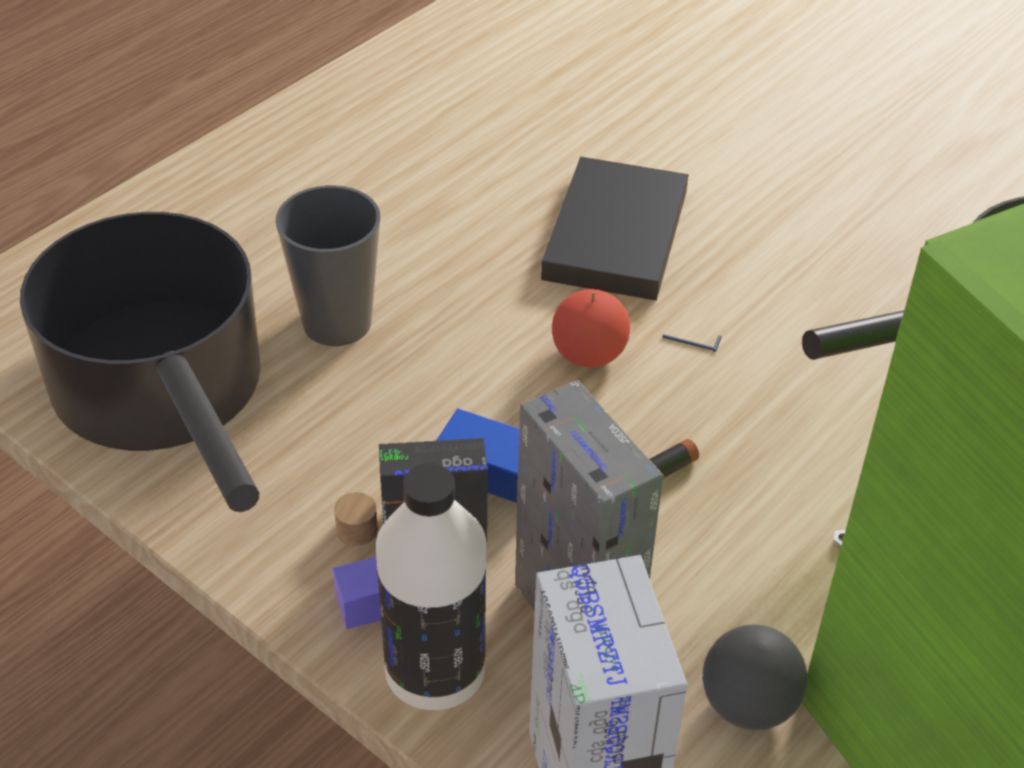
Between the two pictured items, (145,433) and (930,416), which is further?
(145,433)

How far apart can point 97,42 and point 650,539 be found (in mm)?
2275

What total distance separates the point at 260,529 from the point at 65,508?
1099 mm

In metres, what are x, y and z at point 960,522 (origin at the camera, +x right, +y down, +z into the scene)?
(0.228, 0.070, 0.787)

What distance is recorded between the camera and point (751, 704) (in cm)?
96.1

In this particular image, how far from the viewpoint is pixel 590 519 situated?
0.922 m

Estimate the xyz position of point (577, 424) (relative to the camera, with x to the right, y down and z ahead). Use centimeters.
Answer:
(4.0, 2.5, 94.0)

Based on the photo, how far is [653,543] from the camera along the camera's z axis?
95.8cm

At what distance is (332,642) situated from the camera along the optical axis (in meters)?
1.045

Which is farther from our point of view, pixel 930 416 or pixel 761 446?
pixel 761 446

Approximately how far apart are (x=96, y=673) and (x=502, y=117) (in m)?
0.924

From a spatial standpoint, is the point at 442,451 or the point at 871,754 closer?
the point at 871,754

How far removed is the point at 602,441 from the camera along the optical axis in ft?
3.053

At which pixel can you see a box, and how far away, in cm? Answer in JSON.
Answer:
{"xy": [580, 488], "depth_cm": 91.8}

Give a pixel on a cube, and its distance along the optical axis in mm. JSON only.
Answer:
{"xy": [358, 592], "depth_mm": 1036}

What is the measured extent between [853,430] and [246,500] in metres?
0.480

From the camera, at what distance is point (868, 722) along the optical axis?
944 mm

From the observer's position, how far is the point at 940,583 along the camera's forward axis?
82.2 cm

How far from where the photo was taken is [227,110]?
9.107 feet
